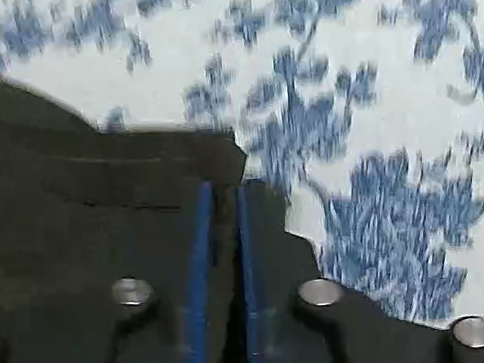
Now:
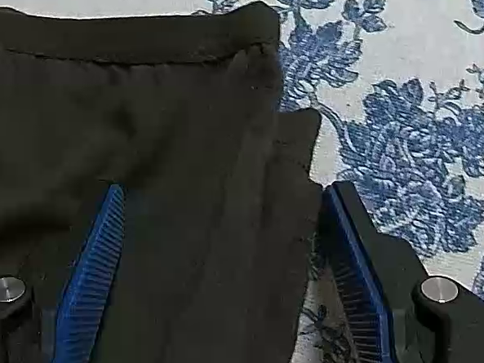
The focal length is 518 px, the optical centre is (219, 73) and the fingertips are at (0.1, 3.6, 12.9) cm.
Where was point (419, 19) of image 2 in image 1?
[410, 87]
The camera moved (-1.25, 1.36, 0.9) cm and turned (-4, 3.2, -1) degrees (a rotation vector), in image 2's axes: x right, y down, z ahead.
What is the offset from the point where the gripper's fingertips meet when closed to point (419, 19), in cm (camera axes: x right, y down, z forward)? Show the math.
Match in image 1: (410, 87)
Lens distortion: large, but it mostly cancels out here
Without the rotation = (410, 87) rotated by (4, -3.2, 1) degrees = (378, 54)
Shift in x = 378 - 419 = -41 px
Pixels from centre = 378 - 219 = 159 px
Depth = (focal length * move right - pixels from centre * move ahead) / shift = (518 * (-1.25) - 159 * 0.9) / (-41) = (-647.5 - 143.1) / (-41) = -790.6 / (-41) = 19.3 cm
Right of the camera ~ 7.9 cm
Down from the camera ~ -2.2 cm
From the fingertips = (right, down, depth) - fingertips = (7.9, -2.2, 19.3) - (0.1, 3.6, 12.9) = (7.8, -5.8, 6.4) cm
Between the fingers? no
